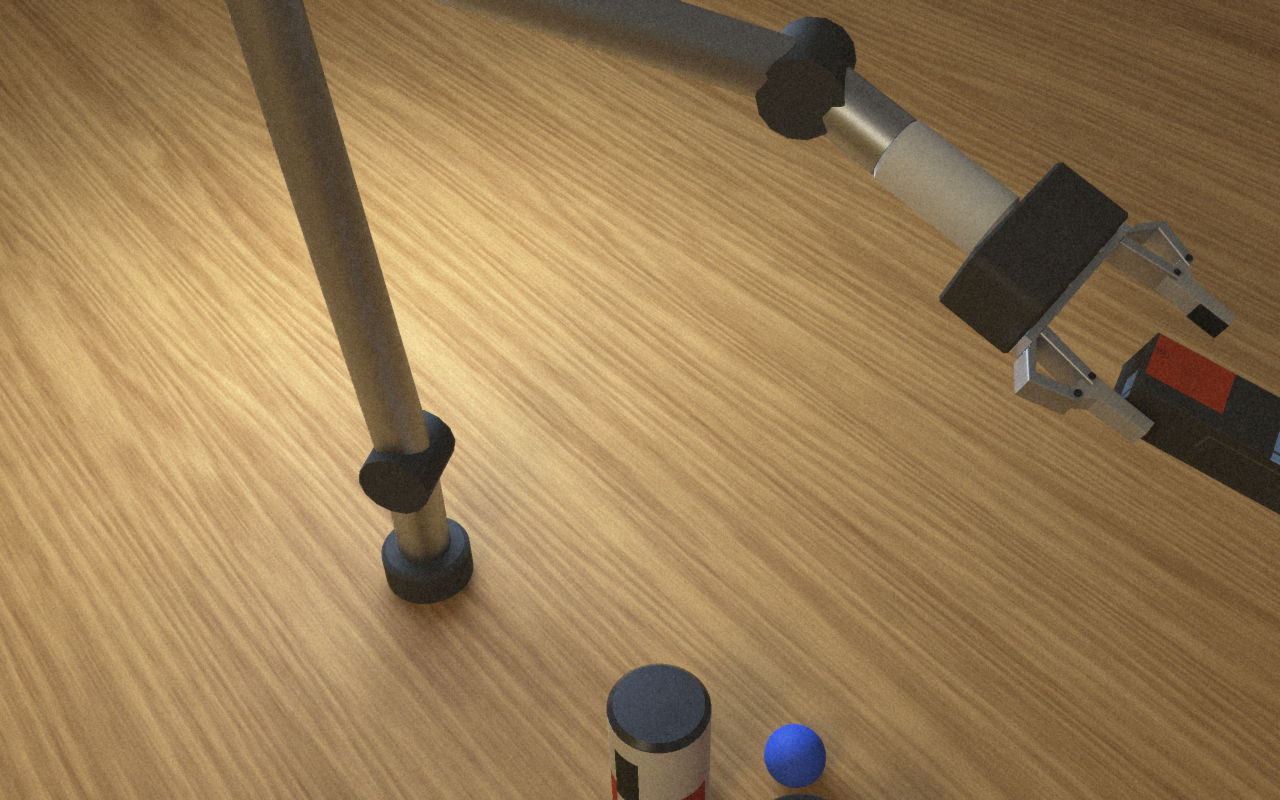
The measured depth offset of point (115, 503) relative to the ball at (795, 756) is 25 cm.
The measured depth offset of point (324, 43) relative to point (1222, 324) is 102 cm.
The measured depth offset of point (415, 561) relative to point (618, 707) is 21 cm.
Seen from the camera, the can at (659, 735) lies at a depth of 77 cm.
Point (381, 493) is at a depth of 93 cm.
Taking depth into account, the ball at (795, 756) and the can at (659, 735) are 13 cm apart.
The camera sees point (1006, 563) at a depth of 102 cm.
